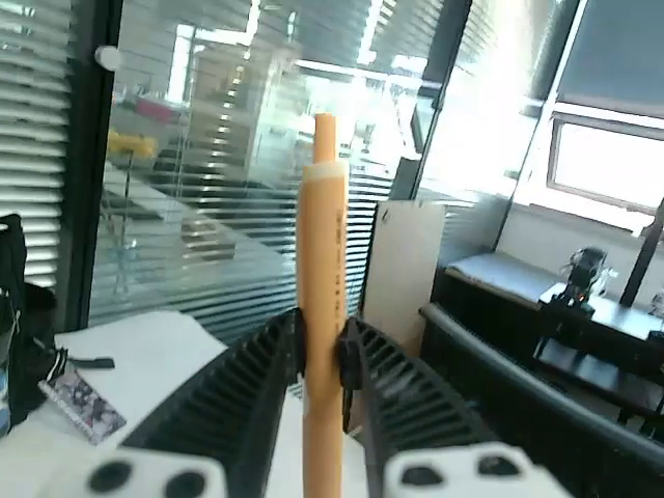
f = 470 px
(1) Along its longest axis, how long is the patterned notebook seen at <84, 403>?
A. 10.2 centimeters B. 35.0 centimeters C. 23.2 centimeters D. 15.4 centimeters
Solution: A. 10.2 centimeters
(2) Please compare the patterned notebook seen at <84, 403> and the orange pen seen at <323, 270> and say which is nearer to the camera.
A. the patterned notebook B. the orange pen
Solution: B. the orange pen
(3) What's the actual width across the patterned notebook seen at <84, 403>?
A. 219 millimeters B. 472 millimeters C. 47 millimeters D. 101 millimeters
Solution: C. 47 millimeters
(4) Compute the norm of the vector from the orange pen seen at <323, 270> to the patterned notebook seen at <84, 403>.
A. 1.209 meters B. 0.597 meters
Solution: B. 0.597 meters
